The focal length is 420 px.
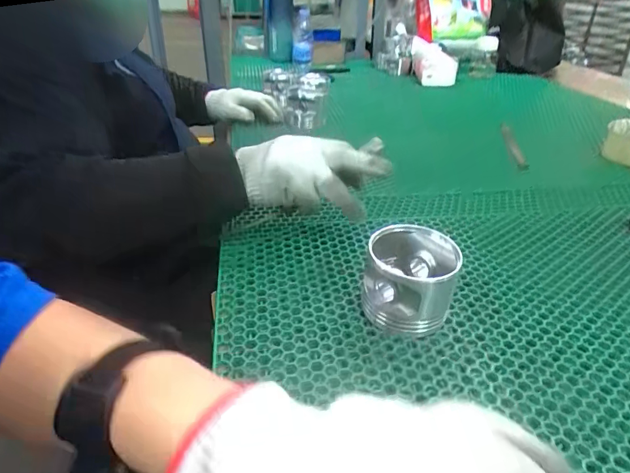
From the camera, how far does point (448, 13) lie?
1312 mm

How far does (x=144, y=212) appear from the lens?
1.579 feet

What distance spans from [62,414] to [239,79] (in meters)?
1.026

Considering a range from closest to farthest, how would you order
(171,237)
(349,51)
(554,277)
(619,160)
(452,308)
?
(452,308) < (554,277) < (171,237) < (619,160) < (349,51)

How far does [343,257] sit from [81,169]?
11.37 inches

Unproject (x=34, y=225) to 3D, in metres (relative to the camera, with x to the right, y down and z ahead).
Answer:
(-0.324, -0.013, 0.496)

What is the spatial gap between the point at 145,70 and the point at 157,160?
0.233 metres

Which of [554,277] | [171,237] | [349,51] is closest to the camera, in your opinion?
[554,277]

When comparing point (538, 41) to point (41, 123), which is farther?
point (538, 41)

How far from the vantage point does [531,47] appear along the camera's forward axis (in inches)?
47.34

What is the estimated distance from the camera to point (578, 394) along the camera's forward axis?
0.316 meters

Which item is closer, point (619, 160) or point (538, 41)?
point (619, 160)

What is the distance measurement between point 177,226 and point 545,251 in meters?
0.422

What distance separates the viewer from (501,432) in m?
0.163

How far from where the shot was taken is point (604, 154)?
72.5cm

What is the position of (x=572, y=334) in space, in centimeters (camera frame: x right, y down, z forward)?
(22.6, 8.6, 36.6)

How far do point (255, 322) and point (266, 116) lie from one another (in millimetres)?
498

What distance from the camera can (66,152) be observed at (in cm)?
43.1

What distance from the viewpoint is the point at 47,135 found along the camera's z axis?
0.422 meters

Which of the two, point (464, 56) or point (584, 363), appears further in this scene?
point (464, 56)

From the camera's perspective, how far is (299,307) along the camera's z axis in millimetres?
393

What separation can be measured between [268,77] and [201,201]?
1.570ft

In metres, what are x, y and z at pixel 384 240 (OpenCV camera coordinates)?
(0.066, 0.004, 0.395)
